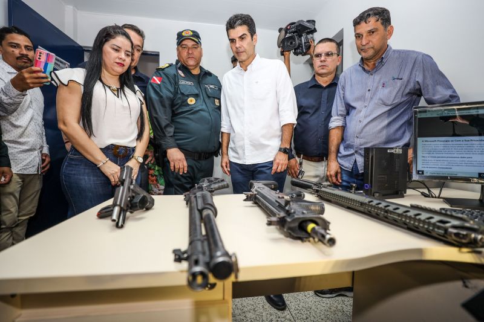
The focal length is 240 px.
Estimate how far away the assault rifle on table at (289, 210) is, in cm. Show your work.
Opposite edges: (244, 195), (335, 239)
Actual span ≈ 31.7 cm
Span in pixels = sqrt((335 - 244)^2 + (239 - 195)^2) = 101 px
Distance = focal length * actual span / span in pixels = 240 * 31.7 / 101 = 75.3 cm
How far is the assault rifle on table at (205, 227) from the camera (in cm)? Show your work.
Opposite edges: (199, 181), (212, 289)
Actual span ≈ 24.7 cm
Span in pixels = sqrt((212 - 199)^2 + (289 - 181)^2) = 109 px
Distance = focal length * actual span / span in pixels = 240 * 24.7 / 109 = 54.4 cm
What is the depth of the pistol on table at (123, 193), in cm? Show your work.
Opposite edges: (129, 165), (100, 218)
Actual span ≈ 24.5 cm
Span in pixels = sqrt((129 - 100)^2 + (218 - 165)^2) = 60 px
Distance = focal length * actual span / span in pixels = 240 * 24.5 / 60 = 98.0 cm
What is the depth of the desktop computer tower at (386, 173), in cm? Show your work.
Opposite edges: (386, 147), (386, 198)
Actual span ≈ 29.5 cm
Span in pixels = 198 - 147 = 51 px
Distance = focal length * actual span / span in pixels = 240 * 29.5 / 51 = 138.8 cm
